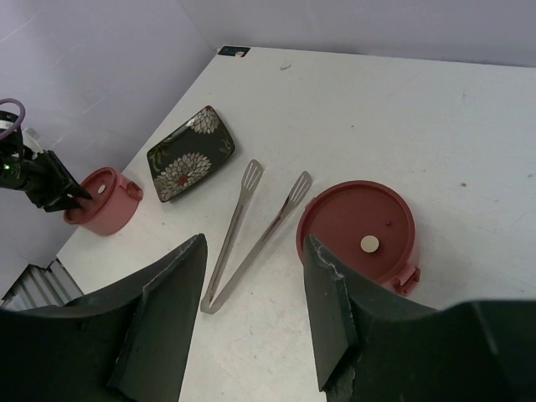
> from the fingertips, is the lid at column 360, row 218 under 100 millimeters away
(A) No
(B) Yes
A
